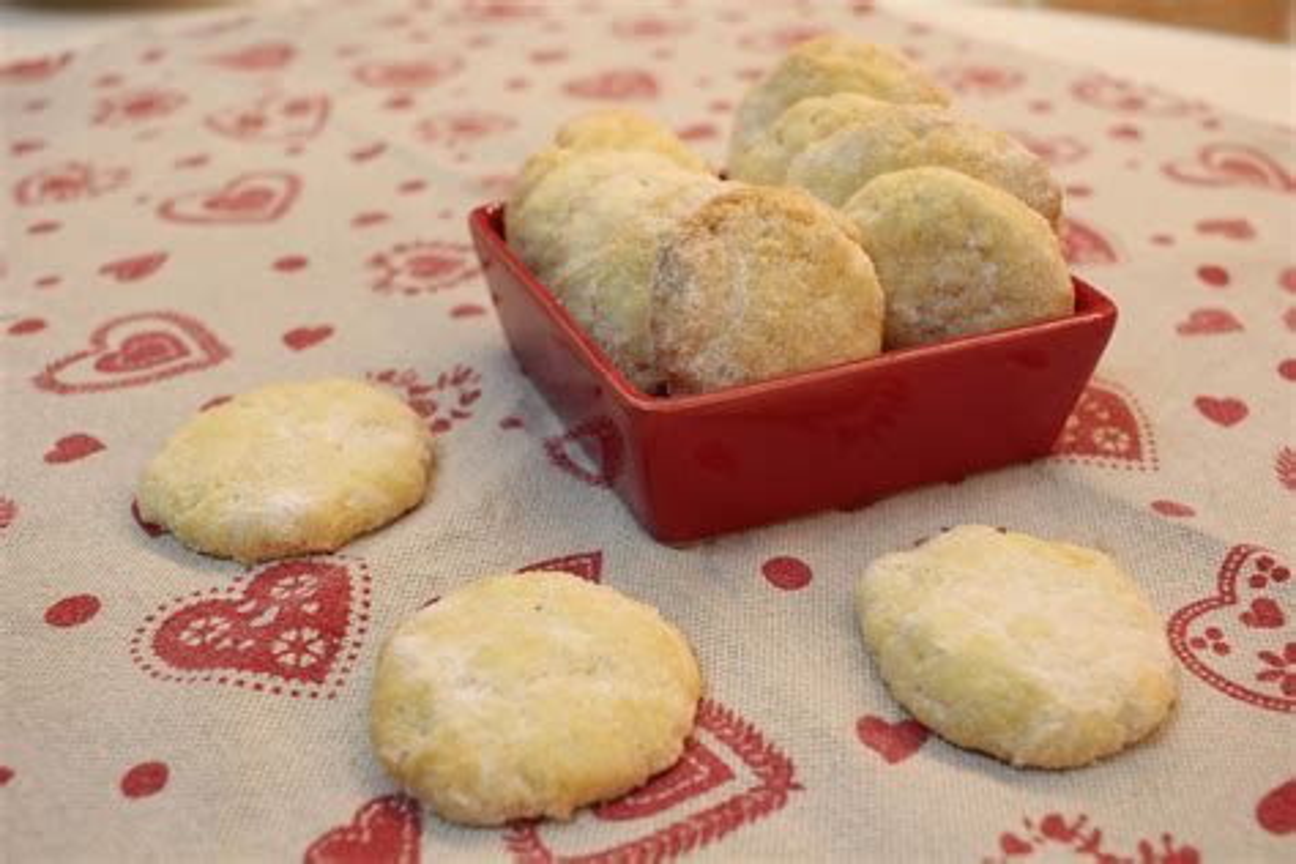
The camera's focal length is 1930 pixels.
The distance from the camera to the red ceramic baking dish is 39.6 cm.
Between point (1177, 425) and the round cookie seen at (531, 698), the one lying at greater depth is point (1177, 425).
The direct distance between the round cookie seen at (531, 698) and the red ceramic baking dish seen at (797, 414) works out to 8.6 cm.
Between point (1177, 425) and point (868, 159), the distance is 9.8 cm.
The depth of point (868, 159) is 42.6 cm.
From the lens, point (706, 310) is about 38.7 cm away.
